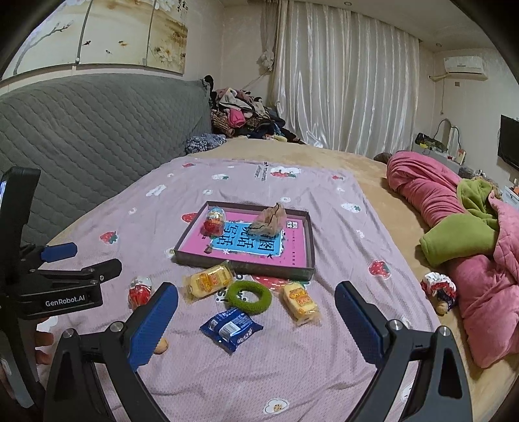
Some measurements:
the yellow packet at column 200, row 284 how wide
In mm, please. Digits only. 46
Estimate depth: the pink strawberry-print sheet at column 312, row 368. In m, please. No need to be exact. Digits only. 0.23
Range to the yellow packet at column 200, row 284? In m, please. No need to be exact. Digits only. 0.34
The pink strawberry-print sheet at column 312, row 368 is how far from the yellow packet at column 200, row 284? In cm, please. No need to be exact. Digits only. 24
